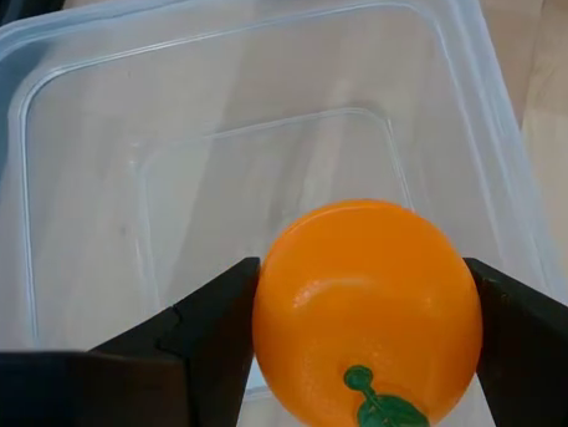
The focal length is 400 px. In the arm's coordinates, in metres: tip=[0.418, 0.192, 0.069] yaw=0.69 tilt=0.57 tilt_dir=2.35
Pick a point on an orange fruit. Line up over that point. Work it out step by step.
Orange fruit: at (367, 314)
Spot straight below the gripper: (362, 277)
Offset right in the picture ≈ 0.001 m
Offset up in the picture ≈ -0.008 m
Picture right, in the arm's axes = (cos(yaw), sin(yaw)) = (cos(0.69), sin(0.69)) = (0.771, 0.637)
Picture up, in the arm's axes = (-sin(yaw), cos(yaw)) = (-0.637, 0.771)
Move = offset right * picture right + offset up * picture up = 0.001 * (0.771, 0.637) + (-0.008) * (-0.637, 0.771) = (0.006, -0.006) m
Goal = tip + move = (0.418, 0.192) + (0.006, -0.006) = (0.424, 0.186) m
Length of the move = sqrt(0.006^2 + (-0.006)^2) = 0.008 m
Already lined up (within 0.02 m)? 0.008 < 0.02, so yes
